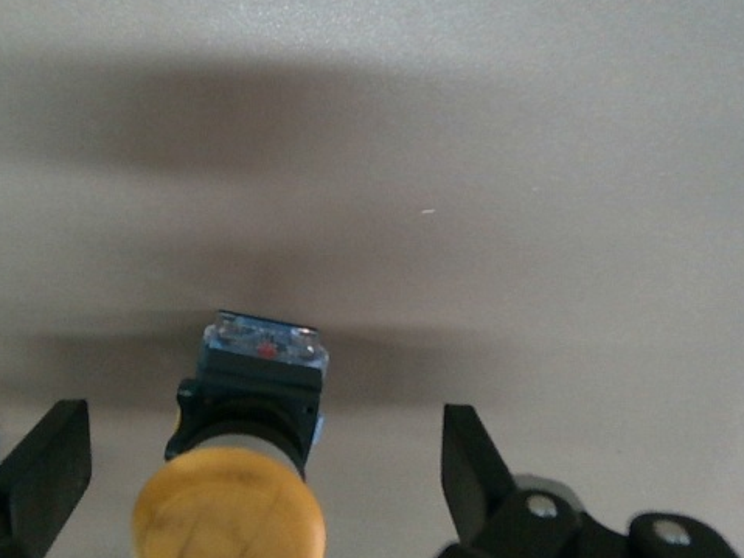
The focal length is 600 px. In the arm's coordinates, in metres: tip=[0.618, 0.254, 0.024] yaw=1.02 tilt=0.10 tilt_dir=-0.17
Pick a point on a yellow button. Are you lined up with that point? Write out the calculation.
Yellow button: pixel (222, 509)
Spot straight below the gripper: (271, 420)
Offset right in the picture ≈ -0.008 m
Offset up in the picture ≈ 0.013 m (as if seen from straight overhead; perspective puts the point's pixel below the landing spot)
Picture right, in the arm's axes = (cos(yaw), sin(yaw)) = (cos(1.02), sin(1.02)) = (0.523, 0.852)
Picture up, in the arm's axes = (-sin(yaw), cos(yaw)) = (-0.852, 0.523)
Move = offset right × picture right + offset up × picture up = -0.008 × (0.523, 0.852) + 0.013 × (-0.852, 0.523) = (-0.015, 0.000) m
Goal = tip + move = (0.618, 0.254) + (-0.015, 0.000) = (0.603, 0.254) m
Distance to move = √((-0.015)² + 0.000²) = 0.015 m
Lined up (within 0.02 m)? 0.015 < 0.02, so yes
